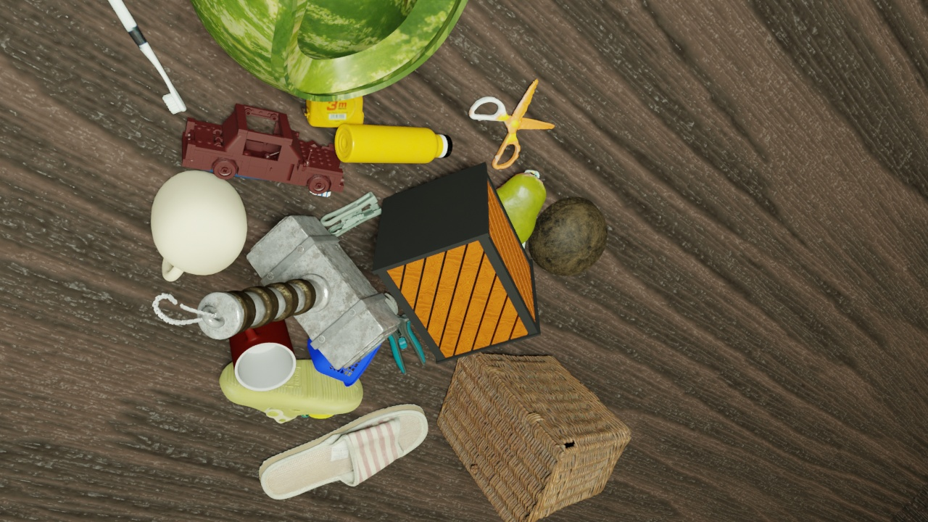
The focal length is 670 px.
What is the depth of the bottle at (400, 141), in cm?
78.4
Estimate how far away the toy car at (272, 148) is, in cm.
72.4
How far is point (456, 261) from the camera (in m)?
0.756
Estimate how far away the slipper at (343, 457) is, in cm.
100.5
